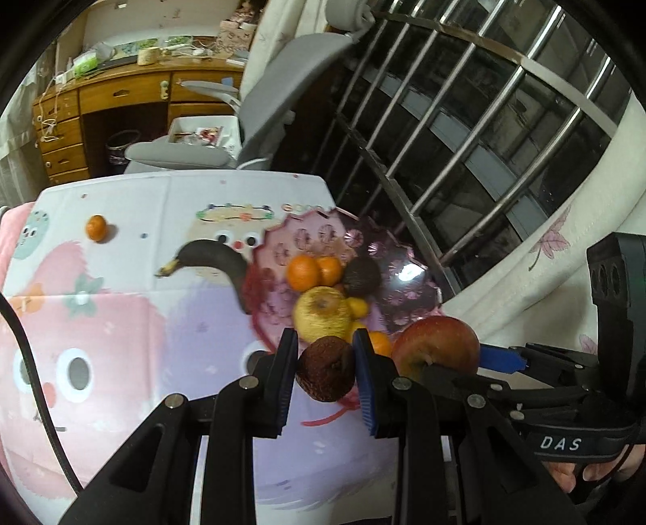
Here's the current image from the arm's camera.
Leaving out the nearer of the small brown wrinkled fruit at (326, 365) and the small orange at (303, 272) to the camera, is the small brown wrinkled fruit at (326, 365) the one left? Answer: no
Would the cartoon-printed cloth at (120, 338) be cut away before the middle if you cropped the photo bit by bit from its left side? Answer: yes
